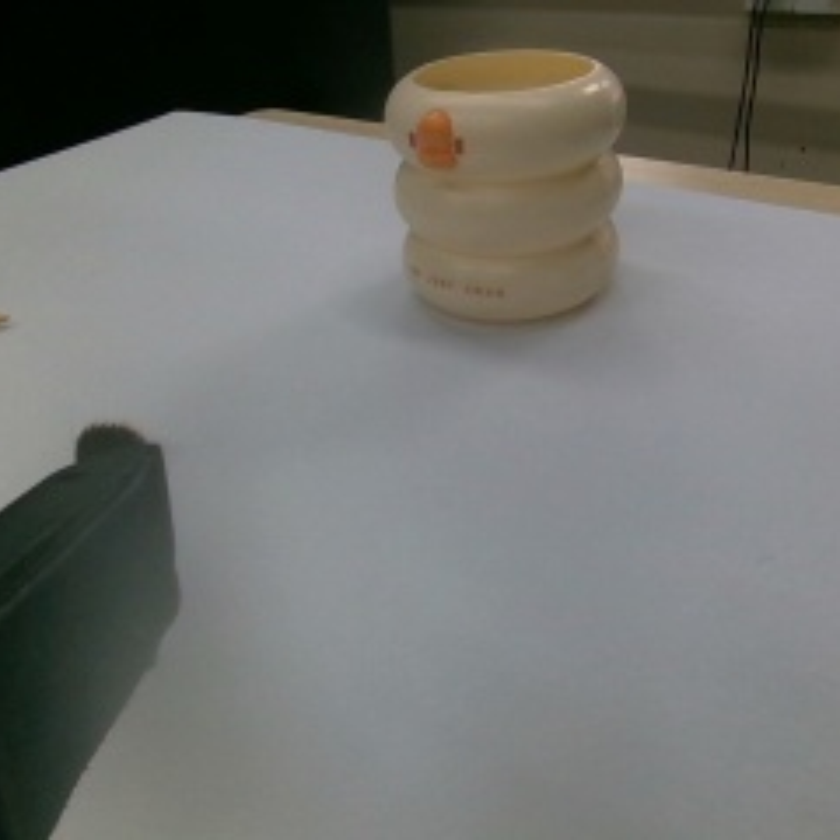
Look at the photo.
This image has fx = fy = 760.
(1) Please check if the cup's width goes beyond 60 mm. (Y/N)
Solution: Y
